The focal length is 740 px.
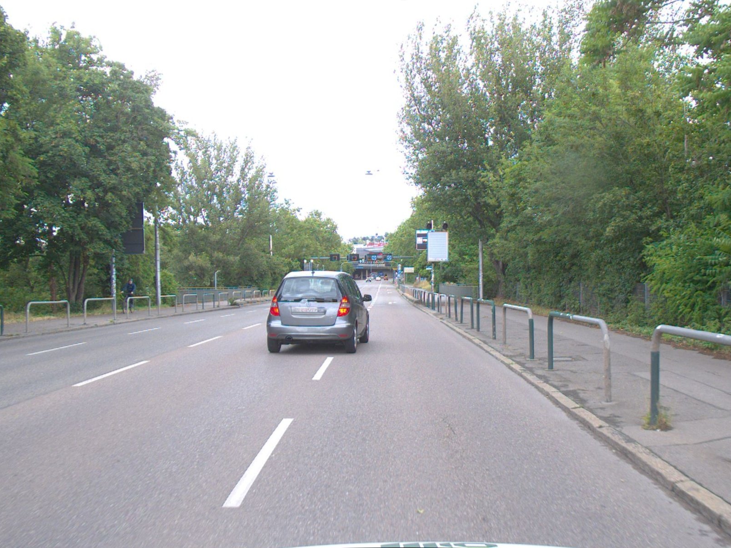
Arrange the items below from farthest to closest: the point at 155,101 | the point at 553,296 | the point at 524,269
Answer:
1. the point at 524,269
2. the point at 155,101
3. the point at 553,296

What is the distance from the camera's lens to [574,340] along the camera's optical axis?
1625 cm

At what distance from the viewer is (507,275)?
1923 inches

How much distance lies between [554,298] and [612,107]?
11388mm

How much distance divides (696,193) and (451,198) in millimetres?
28140

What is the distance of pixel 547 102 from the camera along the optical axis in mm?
22461

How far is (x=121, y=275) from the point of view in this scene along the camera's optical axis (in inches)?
1709

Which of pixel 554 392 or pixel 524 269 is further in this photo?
pixel 524 269

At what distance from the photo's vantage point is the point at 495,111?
42141mm

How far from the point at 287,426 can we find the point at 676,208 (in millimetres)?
17426

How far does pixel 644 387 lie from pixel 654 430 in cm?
259

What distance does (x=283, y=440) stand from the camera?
6.79 metres

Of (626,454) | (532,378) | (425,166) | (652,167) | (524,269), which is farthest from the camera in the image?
(425,166)

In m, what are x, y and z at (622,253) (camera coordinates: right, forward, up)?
(8.18, 23.17, 0.62)

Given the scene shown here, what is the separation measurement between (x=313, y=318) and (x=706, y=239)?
9158mm

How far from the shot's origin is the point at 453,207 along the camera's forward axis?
45544 mm

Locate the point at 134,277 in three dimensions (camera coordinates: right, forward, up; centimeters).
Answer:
(-1478, 4806, -22)

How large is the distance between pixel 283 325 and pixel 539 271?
26.0m

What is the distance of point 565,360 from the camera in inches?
492

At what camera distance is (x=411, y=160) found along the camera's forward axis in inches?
2151

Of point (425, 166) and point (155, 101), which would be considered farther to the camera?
point (425, 166)

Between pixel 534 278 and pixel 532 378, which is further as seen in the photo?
pixel 534 278

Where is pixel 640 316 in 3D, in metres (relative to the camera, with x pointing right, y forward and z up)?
(7.97, 21.07, -1.18)
